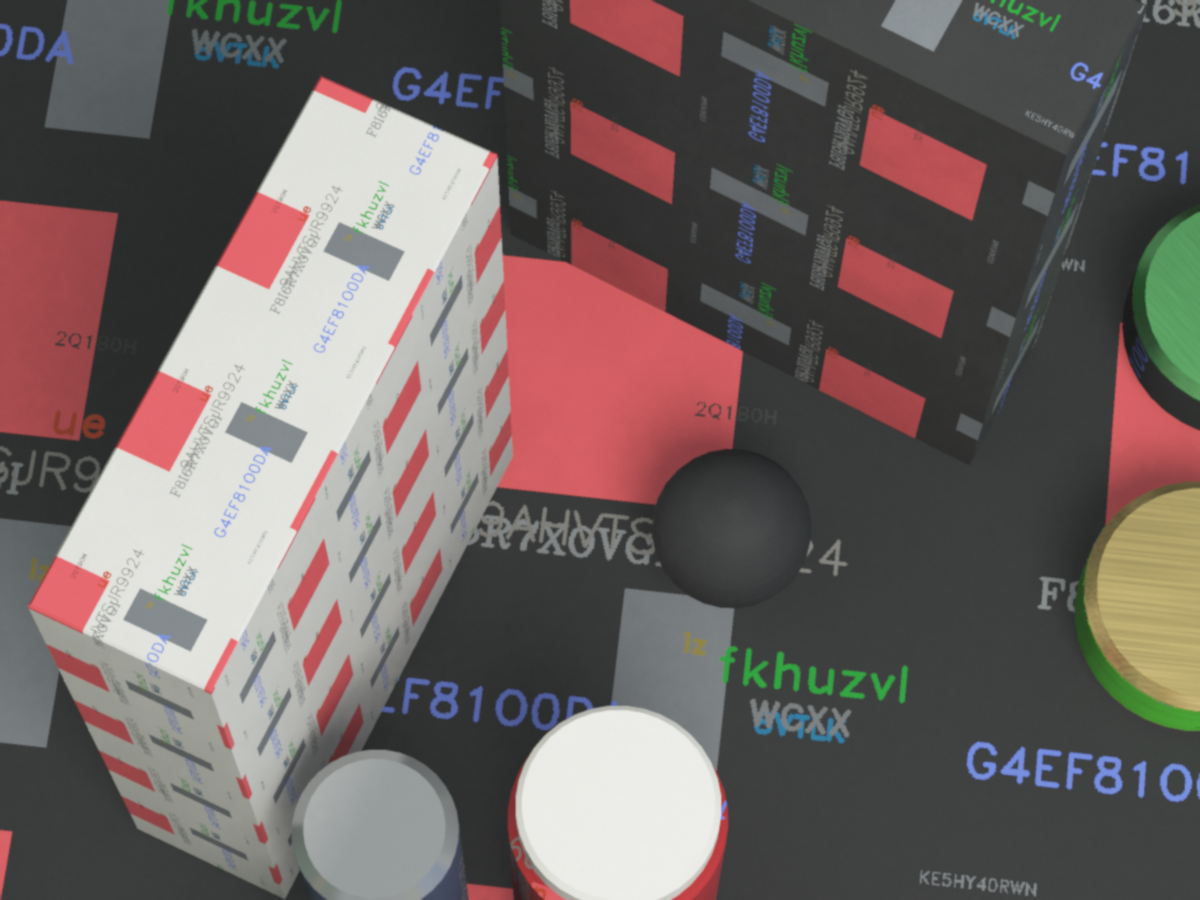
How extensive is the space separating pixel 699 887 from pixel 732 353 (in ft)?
0.86

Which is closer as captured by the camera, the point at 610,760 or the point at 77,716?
the point at 610,760

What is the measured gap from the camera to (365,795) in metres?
1.16

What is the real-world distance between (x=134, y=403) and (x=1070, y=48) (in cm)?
41.9

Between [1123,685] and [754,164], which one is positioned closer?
[754,164]

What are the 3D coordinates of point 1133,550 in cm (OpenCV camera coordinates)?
(18.8, 3.5, 129.5)

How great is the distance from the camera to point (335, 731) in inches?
48.81

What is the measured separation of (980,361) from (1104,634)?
113 millimetres

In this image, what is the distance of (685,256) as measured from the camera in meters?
1.30

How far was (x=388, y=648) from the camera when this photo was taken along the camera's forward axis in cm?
126.8

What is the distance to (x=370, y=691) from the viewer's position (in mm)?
1271

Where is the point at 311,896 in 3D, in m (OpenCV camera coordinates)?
(-0.093, 0.144, 1.184)

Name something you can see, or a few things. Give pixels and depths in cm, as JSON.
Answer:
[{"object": "jar", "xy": [617, 812], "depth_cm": 115.1}, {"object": "box", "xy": [292, 485], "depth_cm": 104.8}]

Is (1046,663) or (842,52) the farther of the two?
(1046,663)

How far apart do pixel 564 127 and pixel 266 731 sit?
0.817 feet

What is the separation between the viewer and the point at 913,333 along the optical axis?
1256 mm

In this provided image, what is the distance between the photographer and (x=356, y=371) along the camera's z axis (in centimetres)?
105.9

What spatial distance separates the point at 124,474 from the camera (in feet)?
3.44
